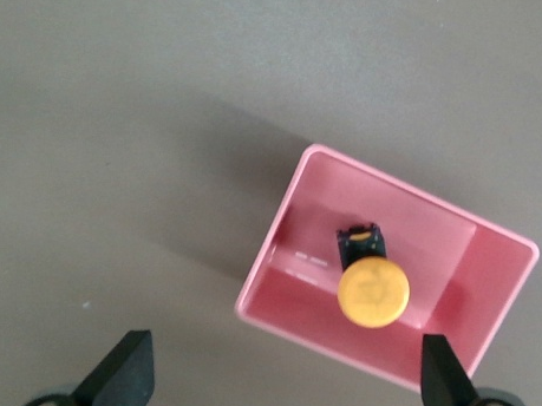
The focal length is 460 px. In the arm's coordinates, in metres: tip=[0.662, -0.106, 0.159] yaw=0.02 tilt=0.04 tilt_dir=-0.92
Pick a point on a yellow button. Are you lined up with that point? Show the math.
Yellow button: pixel (372, 292)
Where the gripper would land: (298, 230)
Offset right in the picture ≈ 0.041 m
Offset up in the picture ≈ -0.014 m
Picture right, in the arm's axes = (cos(yaw), sin(yaw)) = (cos(0.02), sin(0.02)) = (1.000, 0.020)
Picture up, in the arm's axes = (-sin(yaw), cos(yaw)) = (-0.020, 1.000)
Move = offset right × picture right + offset up × picture up = 0.041 × (1.000, 0.020) + (-0.014) × (-0.020, 1.000) = (0.041, -0.013) m
New position = tip + move = (0.662, -0.106) + (0.041, -0.013) = (0.703, -0.119) m
Distance to move = √(0.041² + (-0.013)²) = 0.043 m
Lined up (within 0.02 m)? 0.043 ≥ 0.02, so no
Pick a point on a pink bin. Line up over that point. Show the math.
Pink bin: pixel (285, 249)
Where the gripper would land: (298, 230)
Offset right in the picture ≈ -0.010 m
Offset up in the picture ≈ -0.014 m
Picture right, in the arm's axes = (cos(yaw), sin(yaw)) = (cos(0.02), sin(0.02)) = (1.000, 0.020)
Picture up, in the arm's axes = (-sin(yaw), cos(yaw)) = (-0.020, 1.000)
Move = offset right × picture right + offset up × picture up = -0.010 × (1.000, 0.020) + (-0.014) × (-0.020, 1.000) = (-0.010, -0.014) m
New position = tip + move = (0.662, -0.106) + (-0.010, -0.014) = (0.652, -0.120) m
Distance to move = √((-0.010)² + (-0.014)²) = 0.017 m
Lined up before the move (within 0.02 m)? 0.017 < 0.02, so yes
